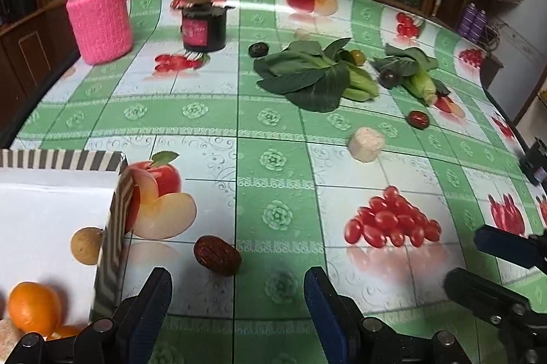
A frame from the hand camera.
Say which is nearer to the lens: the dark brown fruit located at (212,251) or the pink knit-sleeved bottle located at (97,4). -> dark brown fruit
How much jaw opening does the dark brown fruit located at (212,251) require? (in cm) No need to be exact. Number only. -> 2
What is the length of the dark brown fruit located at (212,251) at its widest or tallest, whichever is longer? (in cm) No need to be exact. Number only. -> 3
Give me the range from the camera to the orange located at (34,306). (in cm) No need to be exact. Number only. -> 10
